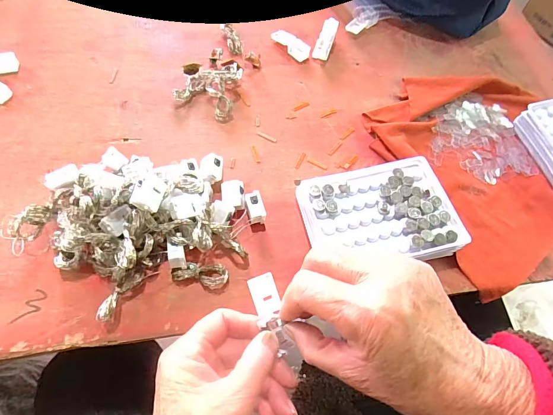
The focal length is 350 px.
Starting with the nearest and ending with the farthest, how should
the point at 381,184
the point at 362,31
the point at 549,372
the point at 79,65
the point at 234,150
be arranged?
1. the point at 549,372
2. the point at 381,184
3. the point at 234,150
4. the point at 79,65
5. the point at 362,31

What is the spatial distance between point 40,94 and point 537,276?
0.55m

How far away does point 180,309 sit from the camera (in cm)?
29.1

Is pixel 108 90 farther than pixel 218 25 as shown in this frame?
No

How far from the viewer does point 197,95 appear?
0.40 m

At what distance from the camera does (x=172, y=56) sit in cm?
43.3

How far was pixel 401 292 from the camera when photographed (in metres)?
0.19

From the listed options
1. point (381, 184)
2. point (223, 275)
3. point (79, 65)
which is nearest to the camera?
point (223, 275)

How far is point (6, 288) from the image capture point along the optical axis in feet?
0.95

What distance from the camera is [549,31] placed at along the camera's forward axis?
4.557ft

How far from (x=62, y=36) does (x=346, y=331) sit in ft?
1.59

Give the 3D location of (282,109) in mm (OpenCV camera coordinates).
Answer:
(7, -111, 400)

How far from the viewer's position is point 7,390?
54.2 cm

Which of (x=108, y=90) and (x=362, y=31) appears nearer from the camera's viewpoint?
(x=108, y=90)

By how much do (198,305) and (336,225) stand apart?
0.14 metres

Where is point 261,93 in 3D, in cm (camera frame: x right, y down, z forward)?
(-1.8, -13.2, 41.1)

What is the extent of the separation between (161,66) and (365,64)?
0.25m

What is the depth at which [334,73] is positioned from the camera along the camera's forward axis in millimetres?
435

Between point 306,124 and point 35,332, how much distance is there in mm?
316

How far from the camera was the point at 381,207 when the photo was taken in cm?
32.0

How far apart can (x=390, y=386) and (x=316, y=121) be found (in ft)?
0.93

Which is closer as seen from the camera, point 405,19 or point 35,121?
point 35,121

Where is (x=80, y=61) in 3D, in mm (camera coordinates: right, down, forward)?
(-232, -173, 419)
